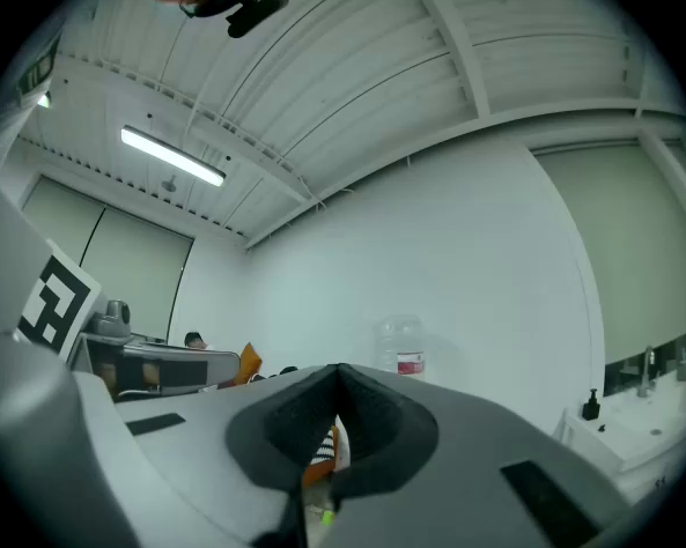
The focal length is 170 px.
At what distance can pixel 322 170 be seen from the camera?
1721mm

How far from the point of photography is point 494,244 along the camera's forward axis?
2.691ft

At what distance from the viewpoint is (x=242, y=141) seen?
1.319 meters

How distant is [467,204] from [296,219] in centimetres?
205.6

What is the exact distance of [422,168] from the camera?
130.2cm

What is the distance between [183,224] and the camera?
7.343 ft

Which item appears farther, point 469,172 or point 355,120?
point 355,120

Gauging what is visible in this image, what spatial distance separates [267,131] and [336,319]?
5.962 ft

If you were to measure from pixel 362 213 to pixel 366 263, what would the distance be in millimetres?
523

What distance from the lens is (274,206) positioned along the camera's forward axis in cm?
230.0

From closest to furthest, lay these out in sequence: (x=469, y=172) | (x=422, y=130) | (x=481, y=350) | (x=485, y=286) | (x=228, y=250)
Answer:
(x=481, y=350)
(x=485, y=286)
(x=469, y=172)
(x=422, y=130)
(x=228, y=250)

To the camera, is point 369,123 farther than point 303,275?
No

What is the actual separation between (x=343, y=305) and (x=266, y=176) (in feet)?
4.914

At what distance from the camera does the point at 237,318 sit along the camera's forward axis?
2.692m

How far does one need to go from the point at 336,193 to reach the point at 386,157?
77.9 cm

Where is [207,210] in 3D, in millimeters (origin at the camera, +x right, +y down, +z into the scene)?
(-2178, -1031, 2316)

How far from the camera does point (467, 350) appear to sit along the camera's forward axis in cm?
75.8

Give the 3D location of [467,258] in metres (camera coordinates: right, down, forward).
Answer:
(0.740, -0.096, 0.907)

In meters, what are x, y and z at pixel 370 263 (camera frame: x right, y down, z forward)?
(0.217, -0.086, 1.349)

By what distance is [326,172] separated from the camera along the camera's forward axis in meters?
1.755

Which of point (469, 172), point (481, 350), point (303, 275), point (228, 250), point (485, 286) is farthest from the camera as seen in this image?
point (228, 250)

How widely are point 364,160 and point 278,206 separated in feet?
4.484

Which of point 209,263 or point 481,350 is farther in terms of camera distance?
point 209,263
